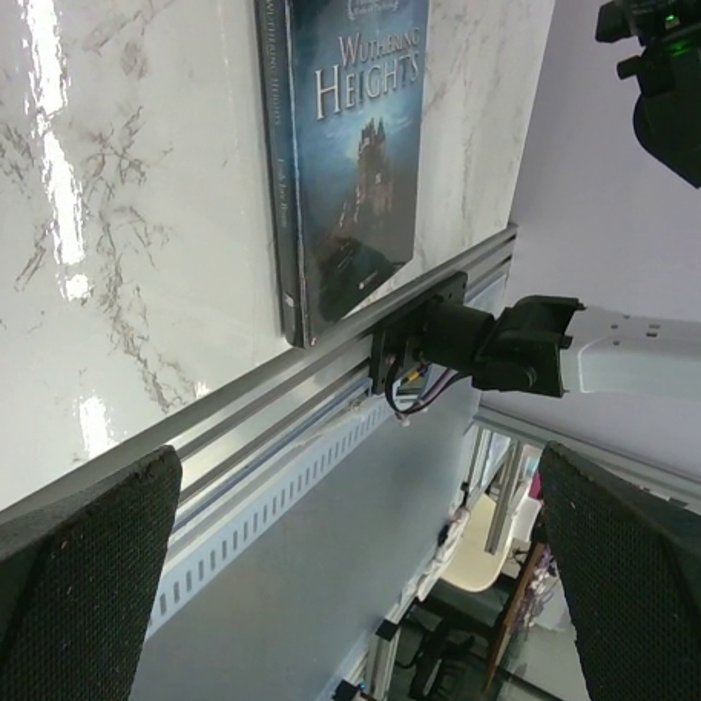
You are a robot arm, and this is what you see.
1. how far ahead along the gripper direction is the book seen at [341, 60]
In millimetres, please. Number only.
237
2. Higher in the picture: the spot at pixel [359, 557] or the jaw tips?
the jaw tips
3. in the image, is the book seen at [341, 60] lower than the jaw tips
no
